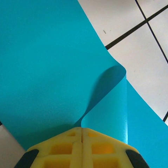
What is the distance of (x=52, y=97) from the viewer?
91mm

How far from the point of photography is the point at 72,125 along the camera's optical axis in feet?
0.308

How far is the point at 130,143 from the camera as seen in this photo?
0.118m

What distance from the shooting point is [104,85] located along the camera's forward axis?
4.51 inches

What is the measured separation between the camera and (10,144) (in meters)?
0.074

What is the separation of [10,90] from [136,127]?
108 millimetres

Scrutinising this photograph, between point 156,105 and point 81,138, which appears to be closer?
point 81,138

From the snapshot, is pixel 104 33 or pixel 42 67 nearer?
pixel 42 67

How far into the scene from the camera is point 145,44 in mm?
160

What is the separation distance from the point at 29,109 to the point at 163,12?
0.720 ft

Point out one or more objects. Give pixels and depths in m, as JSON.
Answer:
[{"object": "sheet", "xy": [37, 63], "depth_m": 0.089}]

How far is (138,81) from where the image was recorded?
0.142 meters

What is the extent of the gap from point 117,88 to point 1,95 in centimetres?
8.1

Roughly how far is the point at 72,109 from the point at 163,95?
0.119 m

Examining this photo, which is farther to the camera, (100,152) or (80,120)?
(80,120)

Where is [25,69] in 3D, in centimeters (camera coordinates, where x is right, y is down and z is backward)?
(-3.7, -0.9, -8.5)

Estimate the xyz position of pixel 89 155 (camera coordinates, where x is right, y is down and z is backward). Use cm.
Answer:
(0.2, 3.1, -6.0)

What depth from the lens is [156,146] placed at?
0.447ft
